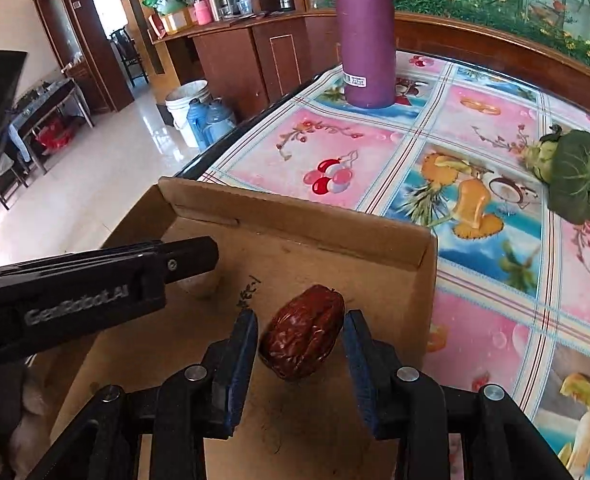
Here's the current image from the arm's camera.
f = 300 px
Check which of the spot at pixel 546,249 and the spot at pixel 541,340 is farther from the camera.
the spot at pixel 546,249
Check which of the spot at pixel 478,142 and the spot at pixel 65,149 is farther from the camera.
the spot at pixel 65,149
Check which of the spot at pixel 75,92 and the spot at pixel 198,341 is farther from the camera.
the spot at pixel 75,92
If I'm looking through this camera, how far away is the spot at pixel 85,221, in metres?
approximately 1.525 meters
